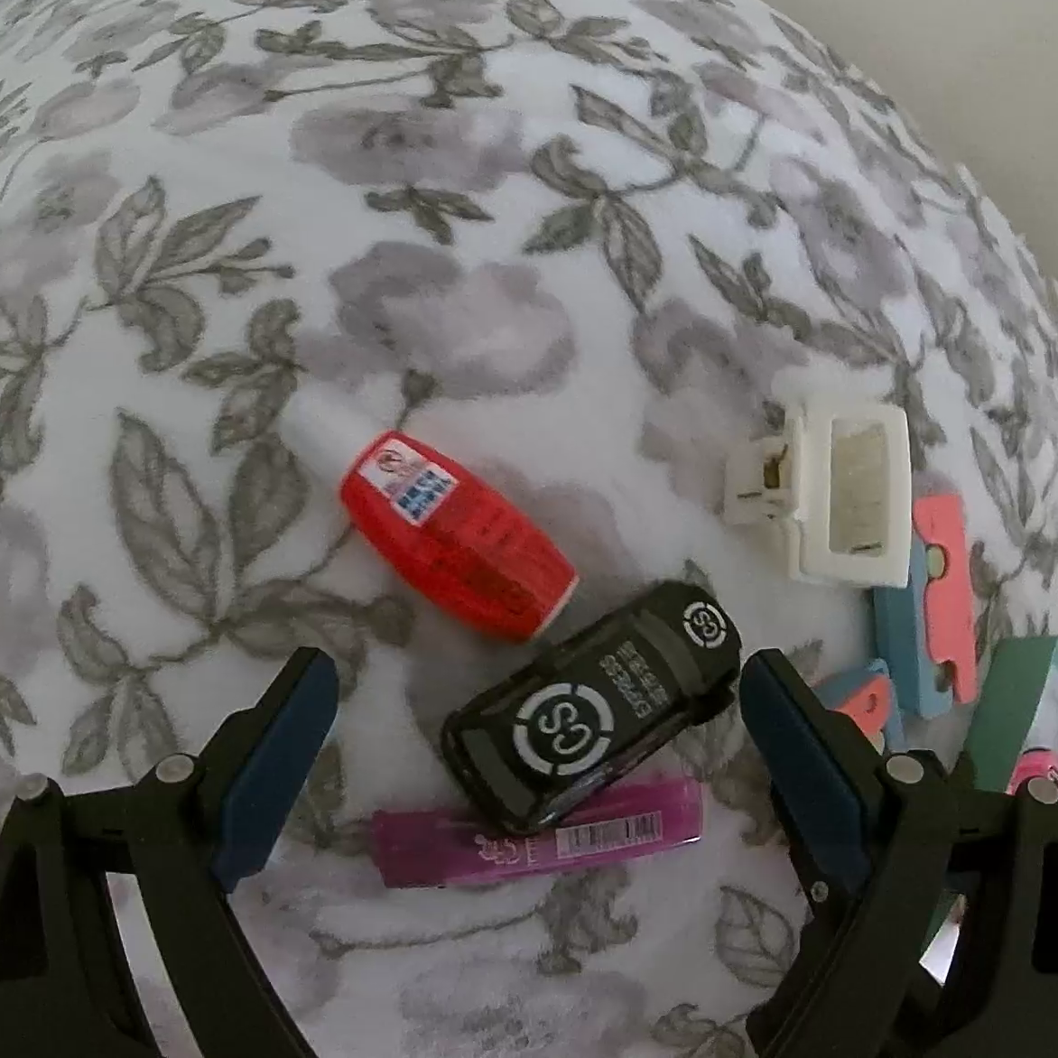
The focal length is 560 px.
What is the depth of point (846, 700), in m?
0.123
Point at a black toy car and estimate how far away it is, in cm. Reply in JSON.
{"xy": [592, 716], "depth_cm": 10.0}
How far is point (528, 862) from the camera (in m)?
0.110
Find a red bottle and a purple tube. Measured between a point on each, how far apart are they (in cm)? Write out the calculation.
Red bottle: at (458, 544), depth ≈ 11.2 cm
Purple tube: at (542, 844), depth ≈ 11.1 cm
Gap in the image plane ≈ 7.2 cm
Depth gap = 11.2 − 11.1 = 0.1 cm
Total distance = √(gap in the image plane² + depth gap²) = √(7.2² + 0.1²) = 7.2 cm
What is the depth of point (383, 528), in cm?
11.3
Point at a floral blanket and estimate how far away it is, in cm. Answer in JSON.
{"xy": [357, 246], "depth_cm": 13.9}
